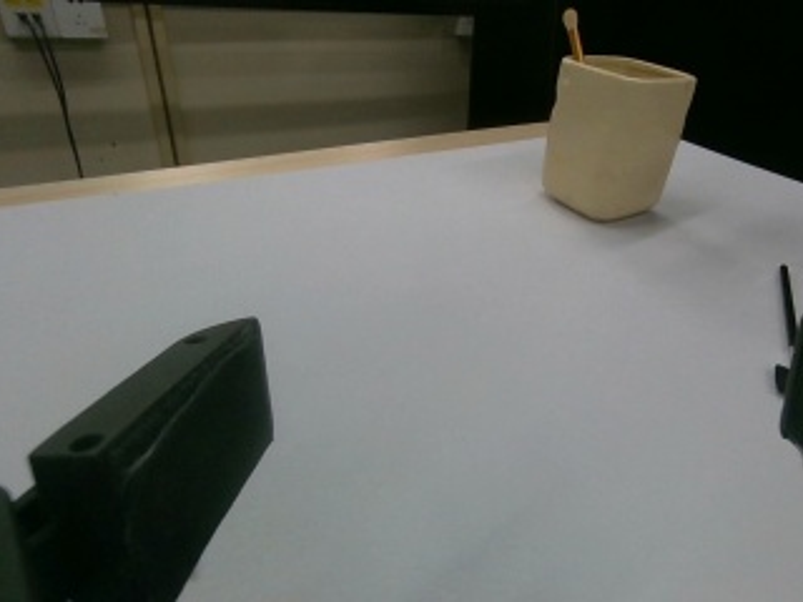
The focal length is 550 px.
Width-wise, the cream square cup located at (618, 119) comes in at 9.7 cm.
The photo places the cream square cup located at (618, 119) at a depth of 38.3 cm.
